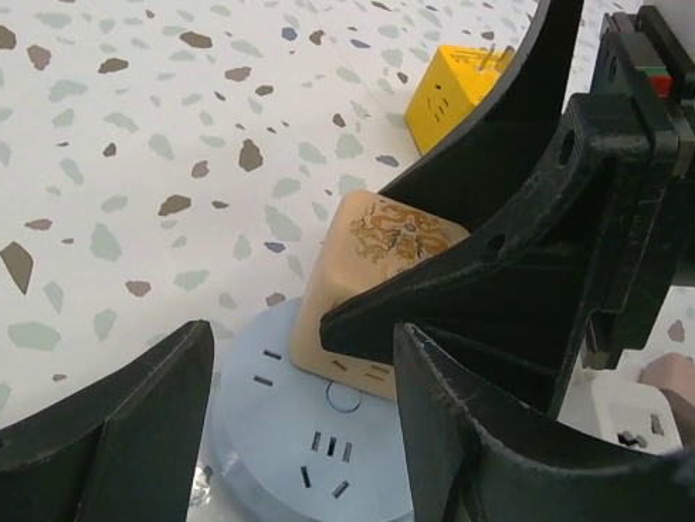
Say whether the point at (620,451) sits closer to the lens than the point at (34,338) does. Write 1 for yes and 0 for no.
1
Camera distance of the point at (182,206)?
Approx. 28.8 centimeters.
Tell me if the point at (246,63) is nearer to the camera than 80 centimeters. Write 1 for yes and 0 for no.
1
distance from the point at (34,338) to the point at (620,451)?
Approx. 23.0 centimeters.
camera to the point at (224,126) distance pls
Approx. 32.8 centimeters.
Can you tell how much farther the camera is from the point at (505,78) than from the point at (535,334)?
Approx. 3.6 centimeters.
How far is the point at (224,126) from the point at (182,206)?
Approx. 6.7 centimeters.
